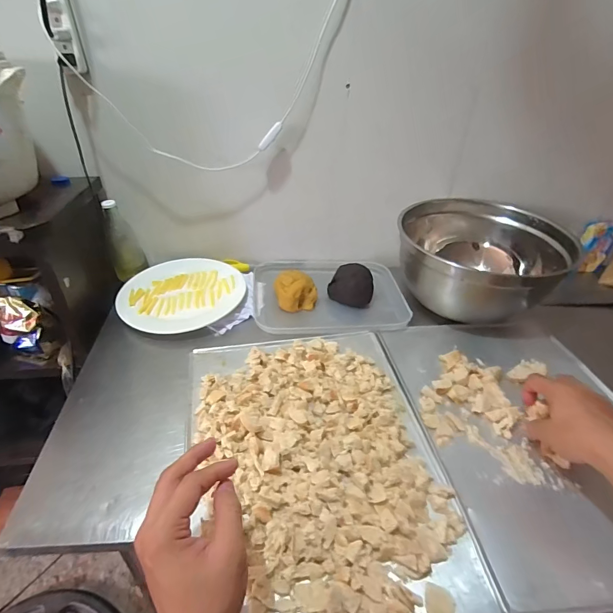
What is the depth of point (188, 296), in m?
0.77
